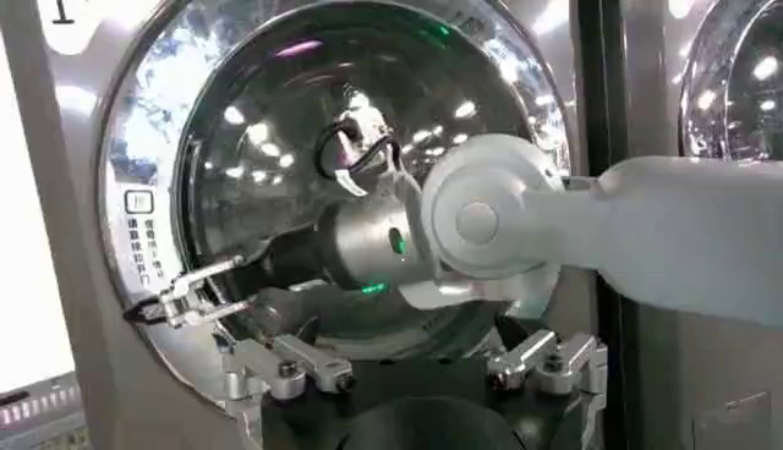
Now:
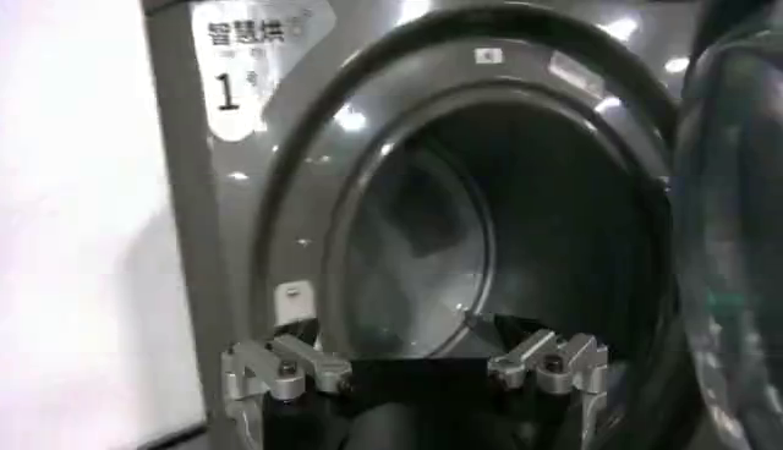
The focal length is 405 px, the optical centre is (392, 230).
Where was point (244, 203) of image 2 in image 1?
[85, 120]
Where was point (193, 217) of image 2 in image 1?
[39, 133]
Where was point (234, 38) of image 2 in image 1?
out of view
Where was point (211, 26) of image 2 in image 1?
out of view
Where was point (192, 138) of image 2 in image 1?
[29, 52]
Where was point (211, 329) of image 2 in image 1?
[64, 243]
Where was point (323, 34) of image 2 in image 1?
out of view
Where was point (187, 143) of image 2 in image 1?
[25, 57]
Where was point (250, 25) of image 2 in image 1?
out of view
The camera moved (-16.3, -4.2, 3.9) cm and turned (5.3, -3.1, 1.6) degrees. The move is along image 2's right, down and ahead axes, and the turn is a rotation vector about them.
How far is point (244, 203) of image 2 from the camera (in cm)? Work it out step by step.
Match in image 1: (85, 120)
Lens distortion: small
Without the rotation = (85, 120) rotated by (-5.3, 3.1, -1.6) degrees = (121, 170)
Parallax in x = 121 - 244 = -123 px
Pixels from centre = 121 - 392 = -271 px
Depth = (focal length · move right - pixels from centre · move ahead) / parallax = (405 · (-16.3) - (-271) · 3.9) / (-123) = (-6601.5 - (-1056.9)) / (-123) = -5544.6 / (-123) = 45.1 cm
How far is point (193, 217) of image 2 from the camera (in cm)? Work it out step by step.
Match in image 1: (39, 133)
Lens distortion: small
Without the rotation = (39, 133) rotated by (-5.3, 3.1, -1.6) degrees = (79, 184)
Parallax in x = 79 - 193 = -114 px
Pixels from centre = 79 - 392 = -313 px
Depth = (focal length · move right - pixels from centre · move ahead) / parallax = (405 · (-16.3) - (-313) · 3.9) / (-114) = (-6601.5 - (-1220.7)) / (-114) = -5380.8 / (-114) = 47.2 cm
